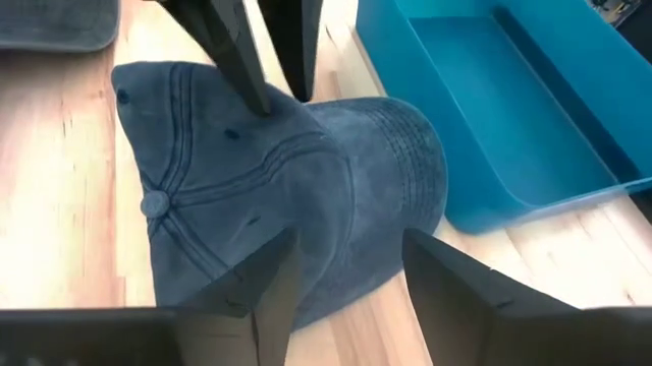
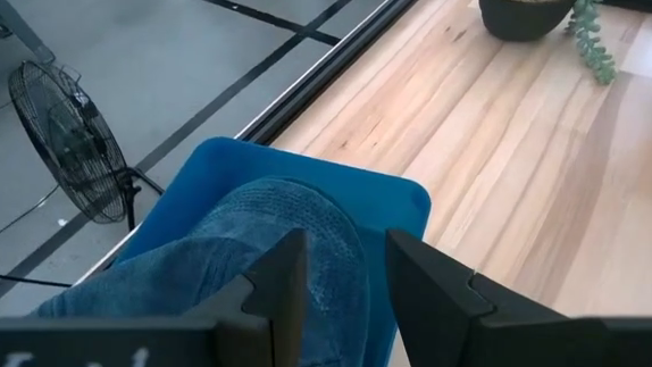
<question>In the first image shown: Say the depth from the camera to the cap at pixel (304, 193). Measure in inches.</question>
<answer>6.4</answer>
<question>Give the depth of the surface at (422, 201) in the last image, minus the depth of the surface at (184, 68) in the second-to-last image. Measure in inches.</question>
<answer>2.7</answer>
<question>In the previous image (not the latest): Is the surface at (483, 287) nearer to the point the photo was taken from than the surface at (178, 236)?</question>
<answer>Yes</answer>
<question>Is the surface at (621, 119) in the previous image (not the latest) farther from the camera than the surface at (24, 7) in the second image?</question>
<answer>No</answer>
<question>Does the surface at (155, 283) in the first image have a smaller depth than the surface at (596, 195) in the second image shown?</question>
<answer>Yes</answer>
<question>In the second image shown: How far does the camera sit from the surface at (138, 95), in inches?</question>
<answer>72.6</answer>
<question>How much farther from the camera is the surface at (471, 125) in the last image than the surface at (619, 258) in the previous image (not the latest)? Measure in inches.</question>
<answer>4.3</answer>
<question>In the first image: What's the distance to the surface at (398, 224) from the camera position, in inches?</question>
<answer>7.9</answer>
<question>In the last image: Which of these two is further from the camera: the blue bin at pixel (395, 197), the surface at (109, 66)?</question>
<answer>surface at (109, 66)</answer>
